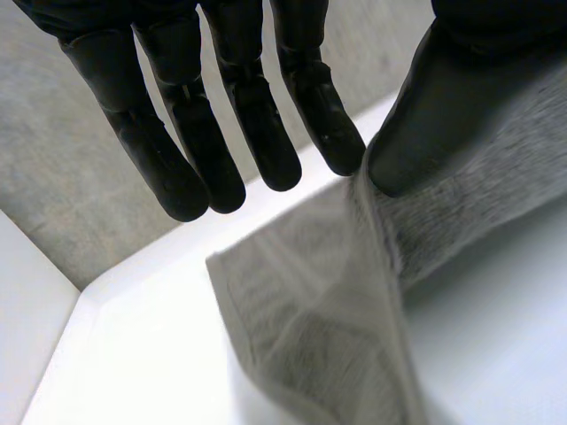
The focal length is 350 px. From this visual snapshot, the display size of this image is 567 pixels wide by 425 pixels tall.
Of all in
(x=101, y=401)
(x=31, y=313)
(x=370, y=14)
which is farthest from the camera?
(x=370, y=14)

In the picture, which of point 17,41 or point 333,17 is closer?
point 17,41

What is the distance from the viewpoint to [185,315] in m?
0.393

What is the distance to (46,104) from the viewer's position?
579 mm

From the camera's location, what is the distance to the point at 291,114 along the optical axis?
2.350 ft

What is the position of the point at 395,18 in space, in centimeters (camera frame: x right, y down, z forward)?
(23.4, -41.7, 72.7)

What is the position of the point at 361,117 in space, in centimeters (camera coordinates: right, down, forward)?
(16.4, -21.0, 74.4)

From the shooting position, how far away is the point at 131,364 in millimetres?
365

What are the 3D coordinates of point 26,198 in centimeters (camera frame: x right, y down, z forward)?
(-45.7, -2.9, 60.9)

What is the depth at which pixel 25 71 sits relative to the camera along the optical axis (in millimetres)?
558

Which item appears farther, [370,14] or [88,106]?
[370,14]

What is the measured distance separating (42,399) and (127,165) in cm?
39.5

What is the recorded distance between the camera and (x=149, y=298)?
481 millimetres

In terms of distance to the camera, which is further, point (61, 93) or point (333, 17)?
point (333, 17)

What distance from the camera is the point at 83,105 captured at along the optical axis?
1.957ft

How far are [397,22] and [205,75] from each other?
422 mm

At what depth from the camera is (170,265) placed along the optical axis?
549 mm

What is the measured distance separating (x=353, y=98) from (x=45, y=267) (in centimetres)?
68.3

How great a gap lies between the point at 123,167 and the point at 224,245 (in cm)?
28.5

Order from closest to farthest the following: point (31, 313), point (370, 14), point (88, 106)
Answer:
point (31, 313) → point (88, 106) → point (370, 14)

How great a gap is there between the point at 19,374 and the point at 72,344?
0.217 feet

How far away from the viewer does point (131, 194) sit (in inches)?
26.08

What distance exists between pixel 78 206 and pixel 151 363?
1.363 feet
